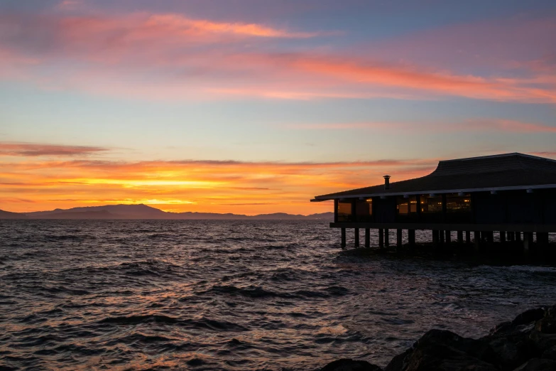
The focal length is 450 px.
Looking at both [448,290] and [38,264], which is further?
[38,264]

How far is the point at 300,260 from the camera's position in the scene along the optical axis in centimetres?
3778

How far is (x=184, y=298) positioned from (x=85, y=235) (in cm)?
6625

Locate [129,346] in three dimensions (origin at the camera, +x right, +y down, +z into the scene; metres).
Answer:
(-4.25, 4.60, 12.98)

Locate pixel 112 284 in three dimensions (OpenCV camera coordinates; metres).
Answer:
(-9.00, 5.39, 24.66)

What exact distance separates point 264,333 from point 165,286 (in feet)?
37.7

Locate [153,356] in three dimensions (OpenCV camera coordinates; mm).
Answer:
(-3333, 4581, 12164)

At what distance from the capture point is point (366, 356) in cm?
1171

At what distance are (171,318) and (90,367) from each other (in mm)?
5218

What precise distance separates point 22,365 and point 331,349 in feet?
26.1

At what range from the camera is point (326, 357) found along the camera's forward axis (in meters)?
11.7

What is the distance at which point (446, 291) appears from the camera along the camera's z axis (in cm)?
2073

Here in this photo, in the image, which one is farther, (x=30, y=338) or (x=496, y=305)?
(x=496, y=305)

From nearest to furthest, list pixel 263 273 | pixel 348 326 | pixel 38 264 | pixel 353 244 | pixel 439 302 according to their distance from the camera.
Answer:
pixel 348 326, pixel 439 302, pixel 263 273, pixel 38 264, pixel 353 244

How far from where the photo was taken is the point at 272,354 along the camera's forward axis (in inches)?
481

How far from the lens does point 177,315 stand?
16.8m

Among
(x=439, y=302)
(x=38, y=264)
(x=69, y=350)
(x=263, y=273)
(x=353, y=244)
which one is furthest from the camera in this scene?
(x=353, y=244)

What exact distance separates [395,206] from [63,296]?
91.4 ft

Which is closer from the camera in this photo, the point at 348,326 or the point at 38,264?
the point at 348,326

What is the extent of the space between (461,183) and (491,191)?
405 centimetres

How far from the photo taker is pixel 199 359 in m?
11.9

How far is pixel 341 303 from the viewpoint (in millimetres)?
18609

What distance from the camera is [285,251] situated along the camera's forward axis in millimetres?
47156
